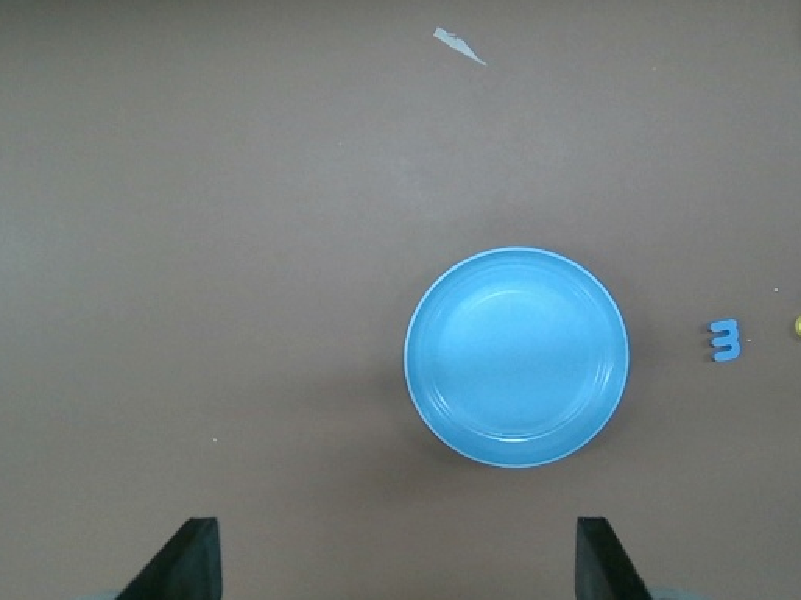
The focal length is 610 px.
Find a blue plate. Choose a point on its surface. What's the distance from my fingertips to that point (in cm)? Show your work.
Where the fingertips would meet: at (400, 531), depth ≈ 16.4 cm
Blue plate: at (518, 335), depth ≈ 54.8 cm
Forward = object depth - fingertip depth = 54.8 - 16.4 = 38.4 cm
Right of the fingertips ≈ 8.3 cm
Down from the fingertips ≈ -3.2 cm
Straight-line distance = sqrt(forward^2 + right^2 + down^2) = sqrt(38.4^2 + 8.3^2 + (-3.2)^2) = 39.4 cm
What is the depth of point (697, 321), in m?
0.548
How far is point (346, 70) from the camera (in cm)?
54.0
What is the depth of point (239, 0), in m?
0.538
